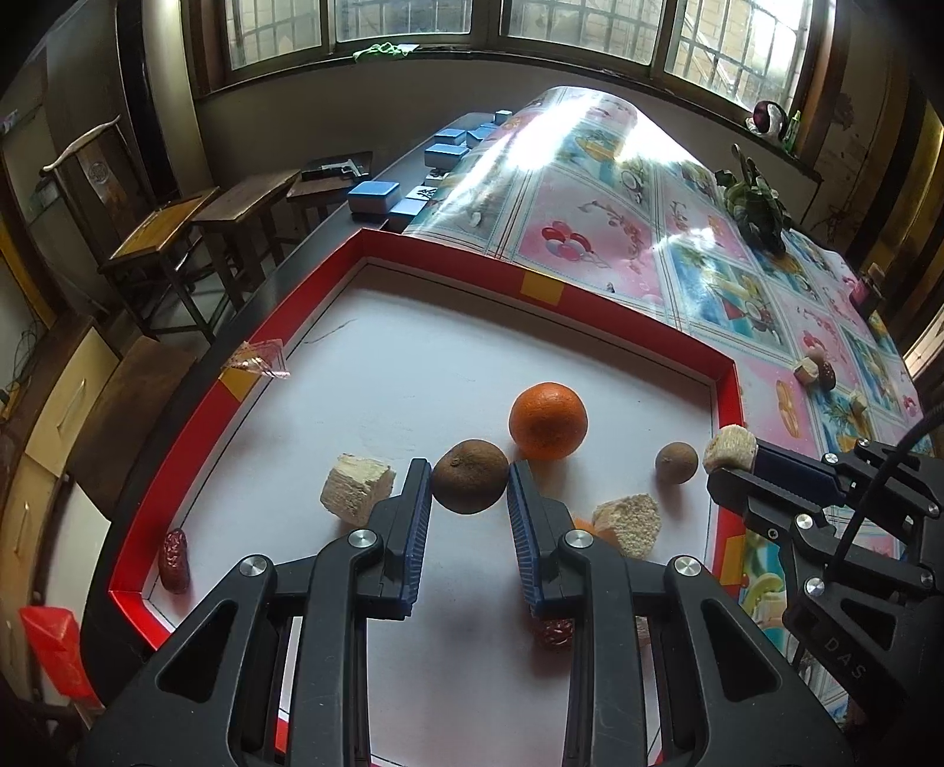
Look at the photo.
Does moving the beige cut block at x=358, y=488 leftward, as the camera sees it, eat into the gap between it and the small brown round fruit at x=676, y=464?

no

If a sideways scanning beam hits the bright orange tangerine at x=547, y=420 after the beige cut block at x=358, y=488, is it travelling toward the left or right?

right

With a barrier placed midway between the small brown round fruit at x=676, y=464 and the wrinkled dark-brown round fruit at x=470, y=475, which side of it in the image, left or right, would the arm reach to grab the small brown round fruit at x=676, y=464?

right

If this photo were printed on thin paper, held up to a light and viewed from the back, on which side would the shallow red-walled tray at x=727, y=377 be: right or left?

left

